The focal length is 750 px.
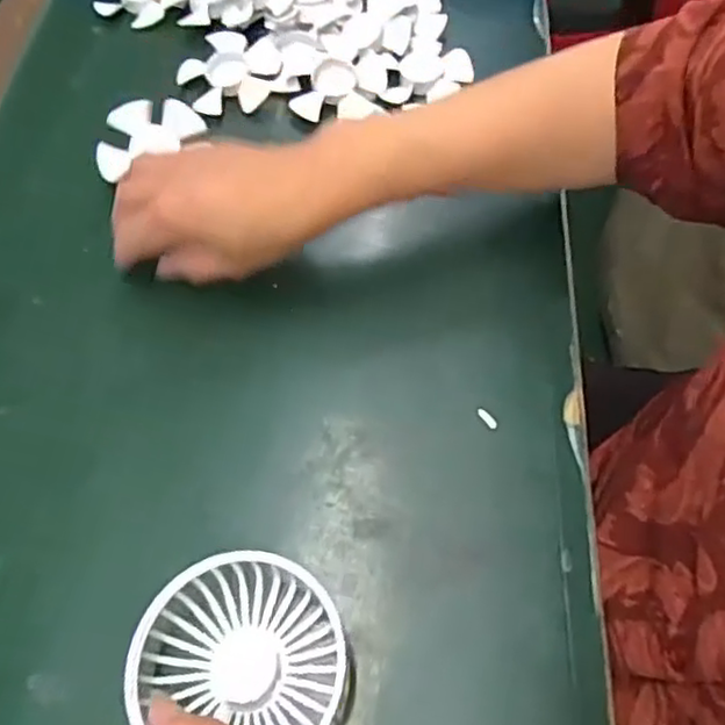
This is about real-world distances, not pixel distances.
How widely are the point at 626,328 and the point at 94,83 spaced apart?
2.480 ft

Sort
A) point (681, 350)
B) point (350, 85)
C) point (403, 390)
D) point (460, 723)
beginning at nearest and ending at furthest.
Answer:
point (460, 723), point (403, 390), point (350, 85), point (681, 350)

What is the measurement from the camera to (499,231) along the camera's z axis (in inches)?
18.87

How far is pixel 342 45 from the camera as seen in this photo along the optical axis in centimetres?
52.6

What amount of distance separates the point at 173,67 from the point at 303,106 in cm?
11.3

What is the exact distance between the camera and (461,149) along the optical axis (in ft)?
1.238

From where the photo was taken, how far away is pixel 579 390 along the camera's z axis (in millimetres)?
414

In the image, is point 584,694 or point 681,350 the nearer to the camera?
point 584,694

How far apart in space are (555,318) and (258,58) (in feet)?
0.935

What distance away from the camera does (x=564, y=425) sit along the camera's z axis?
40.3 centimetres

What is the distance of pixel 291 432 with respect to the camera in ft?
1.359

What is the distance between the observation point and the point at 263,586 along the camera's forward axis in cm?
36.8

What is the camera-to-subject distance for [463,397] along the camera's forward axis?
16.40 inches

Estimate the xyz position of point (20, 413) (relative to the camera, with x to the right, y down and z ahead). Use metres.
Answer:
(-0.187, 0.025, 0.424)

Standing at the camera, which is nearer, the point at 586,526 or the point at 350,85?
the point at 586,526

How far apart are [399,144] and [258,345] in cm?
14.5

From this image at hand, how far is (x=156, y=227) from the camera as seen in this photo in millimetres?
399

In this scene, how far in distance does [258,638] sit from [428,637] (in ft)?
0.256

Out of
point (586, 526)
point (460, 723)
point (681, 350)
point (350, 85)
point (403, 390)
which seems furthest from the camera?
point (681, 350)

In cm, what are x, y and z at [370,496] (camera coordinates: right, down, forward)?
(0.5, 6.7, 39.3)

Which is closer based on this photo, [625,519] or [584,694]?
[584,694]

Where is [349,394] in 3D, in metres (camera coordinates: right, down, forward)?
(-0.007, 0.016, 0.424)

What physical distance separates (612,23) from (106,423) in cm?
162.7
